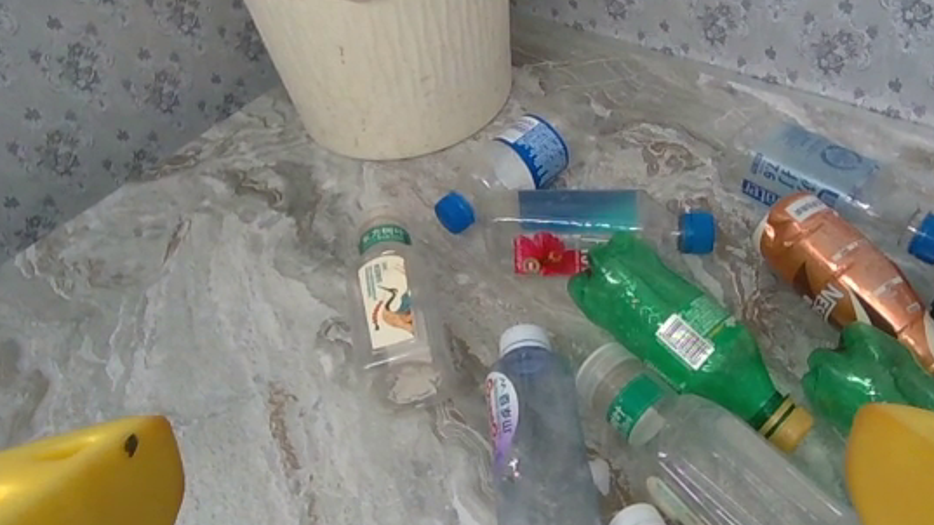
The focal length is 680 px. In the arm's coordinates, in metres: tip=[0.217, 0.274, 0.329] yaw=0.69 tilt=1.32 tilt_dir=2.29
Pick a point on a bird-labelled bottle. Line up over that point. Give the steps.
Bird-labelled bottle: at (392, 299)
Going straight down, the gripper lands: below the picture
Error right in the picture ≈ -0.106 m
Error up in the picture ≈ 0.238 m
Picture right, in the arm's axes = (cos(yaw), sin(yaw)) = (cos(0.69), sin(0.69)) = (0.771, 0.637)
Picture up, in the arm's axes = (-sin(yaw), cos(yaw)) = (-0.637, 0.771)
Move = error right × picture right + error up × picture up = -0.106 × (0.771, 0.637) + 0.238 × (-0.637, 0.771) = (-0.233, 0.116) m
Goal = tip + move = (0.217, 0.274) + (-0.233, 0.116) = (-0.016, 0.390) m
Distance to move = √((-0.233)² + 0.116²) = 0.260 m
Already lined up (within 0.02 m)? 0.260 ≥ 0.02, so no
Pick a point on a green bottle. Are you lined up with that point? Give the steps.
Green bottle: at (679, 325)
Going straight down, the gripper lands: below the picture
Error right in the picture ≈ 0.069 m
Error up in the picture ≈ 0.203 m
Picture right, in the arm's axes = (cos(yaw), sin(yaw)) = (cos(0.69), sin(0.69)) = (0.771, 0.637)
Picture up, in the arm's axes = (-sin(yaw), cos(yaw)) = (-0.637, 0.771)
Move = error right × picture right + error up × picture up = 0.069 × (0.771, 0.637) + 0.203 × (-0.637, 0.771) = (-0.076, 0.200) m
Goal = tip + move = (0.217, 0.274) + (-0.076, 0.200) = (0.141, 0.474) m
Distance to move = √((-0.076)² + 0.200²) = 0.214 m
Lined up (within 0.02 m)? 0.214 ≥ 0.02, so no
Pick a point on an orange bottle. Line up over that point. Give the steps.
Orange bottle: at (835, 265)
Going straight down, the gripper lands: below the picture
Error right in the picture ≈ 0.175 m
Error up in the picture ≈ 0.243 m
Picture right, in the arm's axes = (cos(yaw), sin(yaw)) = (cos(0.69), sin(0.69)) = (0.771, 0.637)
Picture up, in the arm's axes = (-sin(yaw), cos(yaw)) = (-0.637, 0.771)
Move = error right × picture right + error up × picture up = 0.175 × (0.771, 0.637) + 0.243 × (-0.637, 0.771) = (-0.020, 0.299) m
Goal = tip + move = (0.217, 0.274) + (-0.020, 0.299) = (0.197, 0.573) m
Distance to move = √((-0.020)² + 0.299²) = 0.300 m
Already lined up (within 0.02 m)? 0.300 ≥ 0.02, so no
